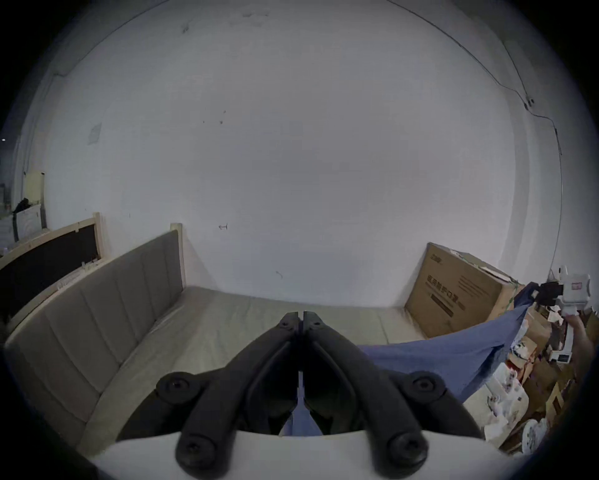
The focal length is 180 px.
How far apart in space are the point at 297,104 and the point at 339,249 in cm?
79.3

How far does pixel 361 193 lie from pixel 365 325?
2.382 ft

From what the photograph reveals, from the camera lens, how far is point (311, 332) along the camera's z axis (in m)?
0.084

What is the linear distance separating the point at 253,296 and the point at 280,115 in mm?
999

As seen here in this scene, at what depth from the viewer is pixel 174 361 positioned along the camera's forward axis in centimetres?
45.7

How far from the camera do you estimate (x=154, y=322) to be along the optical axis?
583 mm

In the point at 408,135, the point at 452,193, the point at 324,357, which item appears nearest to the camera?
the point at 324,357

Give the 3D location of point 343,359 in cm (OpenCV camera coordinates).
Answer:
(1.8, 4.9, 6.2)

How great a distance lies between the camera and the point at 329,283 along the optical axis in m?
1.013

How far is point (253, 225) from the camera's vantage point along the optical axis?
2.916ft

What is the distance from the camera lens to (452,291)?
71.5cm

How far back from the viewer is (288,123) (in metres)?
0.742

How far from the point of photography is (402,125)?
74.8 centimetres

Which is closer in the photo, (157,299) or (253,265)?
(157,299)

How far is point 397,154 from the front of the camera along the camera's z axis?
804mm

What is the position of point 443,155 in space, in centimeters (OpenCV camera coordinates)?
(91.3, -54.0, 79.9)

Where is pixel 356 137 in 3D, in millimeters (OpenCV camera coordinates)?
(287, -526, 774)

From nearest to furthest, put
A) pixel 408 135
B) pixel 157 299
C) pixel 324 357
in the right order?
pixel 324 357 → pixel 157 299 → pixel 408 135

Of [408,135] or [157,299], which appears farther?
[408,135]

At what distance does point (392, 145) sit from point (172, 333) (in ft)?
4.644

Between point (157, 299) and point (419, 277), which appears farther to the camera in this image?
point (419, 277)

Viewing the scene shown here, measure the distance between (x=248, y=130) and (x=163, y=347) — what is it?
104.8cm

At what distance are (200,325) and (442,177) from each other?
159.5 centimetres
